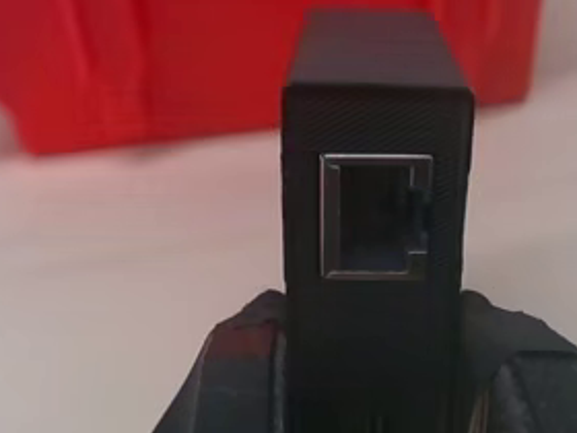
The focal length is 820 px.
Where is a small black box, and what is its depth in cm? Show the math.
Position in the image: (378, 273)
Endpoints: (285, 268), (460, 268)
Size in the image = 460 - 285 = 175 px
Actual size: about 1.8 cm
Depth = focal length * actual size / size in the image = 820 * 1.8 / 175 = 8.4 cm
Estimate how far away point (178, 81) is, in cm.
21.8
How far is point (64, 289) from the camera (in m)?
0.187
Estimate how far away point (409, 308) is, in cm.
8.4
